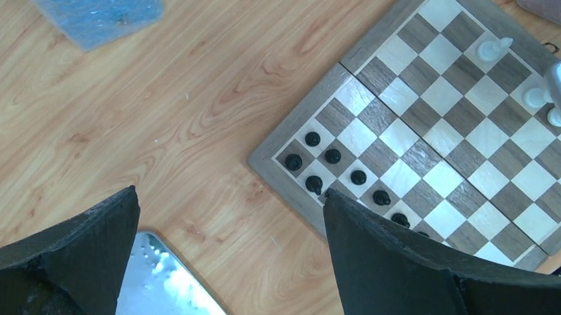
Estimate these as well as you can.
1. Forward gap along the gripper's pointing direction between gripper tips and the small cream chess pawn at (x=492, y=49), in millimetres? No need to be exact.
207mm more.
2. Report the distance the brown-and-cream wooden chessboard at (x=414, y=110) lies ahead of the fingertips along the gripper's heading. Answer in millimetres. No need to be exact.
Around 177mm forward.
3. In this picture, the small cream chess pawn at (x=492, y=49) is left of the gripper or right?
Hmm, right.
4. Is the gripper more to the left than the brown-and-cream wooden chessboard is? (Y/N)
Y
